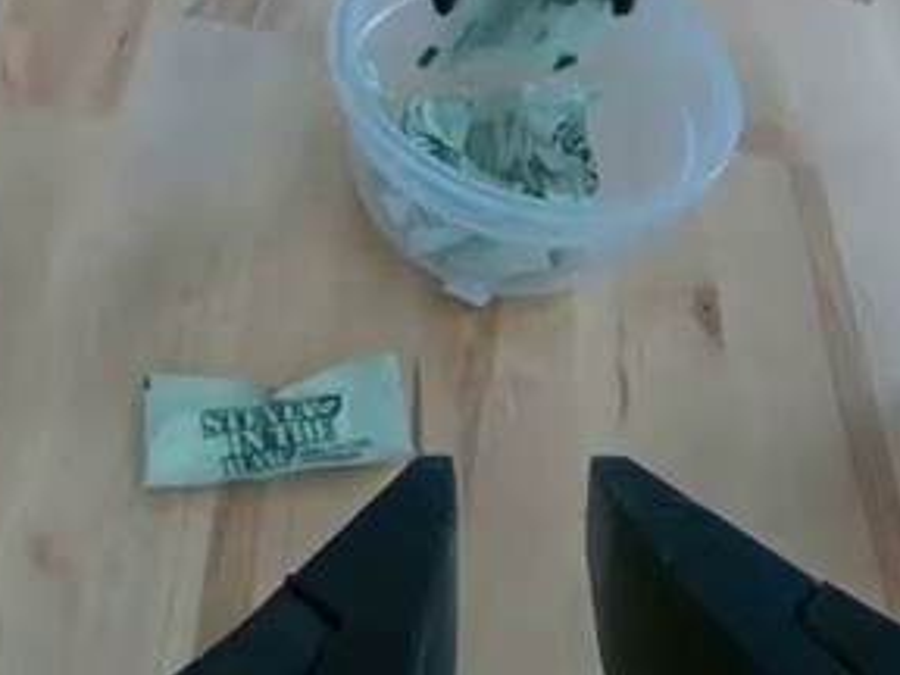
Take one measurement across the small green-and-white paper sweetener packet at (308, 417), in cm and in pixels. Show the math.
Actual span ≈ 6.0 cm
Opposite edges: (146, 433), (404, 409)
Apparent span = √((404 - 146)² + (433 - 409)²) = 259 px
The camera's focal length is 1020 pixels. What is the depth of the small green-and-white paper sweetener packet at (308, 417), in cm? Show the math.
Depth = focal length × actual span / apparent span = 1020 × 6.0 / 259 = 23.6 cm
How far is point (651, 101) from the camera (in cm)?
28.2
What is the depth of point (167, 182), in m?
0.275
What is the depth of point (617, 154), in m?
0.276
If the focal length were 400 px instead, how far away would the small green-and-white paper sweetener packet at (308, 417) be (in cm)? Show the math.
Depth = focal length × actual span / apparent span = 400 × 6.0 / 259 = 9.3 cm
